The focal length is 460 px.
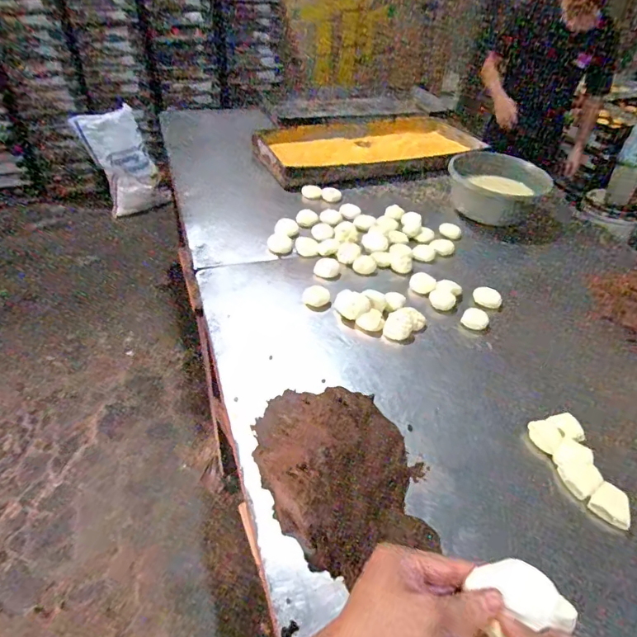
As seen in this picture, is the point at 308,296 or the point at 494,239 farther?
the point at 494,239

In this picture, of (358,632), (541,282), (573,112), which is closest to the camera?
(358,632)

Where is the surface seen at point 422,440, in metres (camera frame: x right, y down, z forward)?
(0.176, 0.206, 0.778)

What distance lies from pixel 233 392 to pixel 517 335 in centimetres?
61.8

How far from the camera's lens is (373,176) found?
1538 mm

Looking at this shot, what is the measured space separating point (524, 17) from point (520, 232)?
140.5 centimetres

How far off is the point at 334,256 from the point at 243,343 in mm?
362

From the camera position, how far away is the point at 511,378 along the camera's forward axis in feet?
3.014

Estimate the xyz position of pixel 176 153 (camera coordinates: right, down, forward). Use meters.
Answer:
(-0.496, -0.578, 1.615)

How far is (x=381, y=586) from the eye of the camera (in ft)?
0.972

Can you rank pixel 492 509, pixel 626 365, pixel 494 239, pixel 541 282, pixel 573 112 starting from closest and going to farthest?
pixel 492 509 < pixel 626 365 < pixel 541 282 < pixel 494 239 < pixel 573 112

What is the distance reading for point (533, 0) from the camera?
2.132m

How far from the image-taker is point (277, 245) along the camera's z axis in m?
1.183

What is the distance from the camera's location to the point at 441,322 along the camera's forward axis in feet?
3.341

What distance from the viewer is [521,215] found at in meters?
1.346

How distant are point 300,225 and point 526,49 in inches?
65.06

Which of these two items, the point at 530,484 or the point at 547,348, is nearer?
the point at 530,484

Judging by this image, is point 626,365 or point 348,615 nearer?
point 348,615

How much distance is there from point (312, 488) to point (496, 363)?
0.503 metres

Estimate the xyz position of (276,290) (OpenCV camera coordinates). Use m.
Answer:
(-0.098, -0.067, 1.087)

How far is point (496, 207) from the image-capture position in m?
1.369

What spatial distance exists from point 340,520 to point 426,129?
1656mm

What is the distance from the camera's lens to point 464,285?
3.588ft
